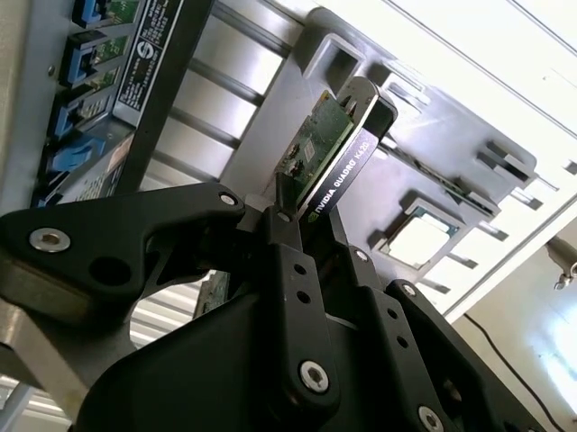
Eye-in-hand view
I'd like the distance from the camera to the gpu. Answer in cm. Number only. Not visible? Then just say absent.
12.4
How far into the scene is the spot at (98, 311), counting from the camera (cm)? Number only.
6.3
Where along the depth axis is the spot at (46, 376), counting from the camera (cm)? Number only.
6.2
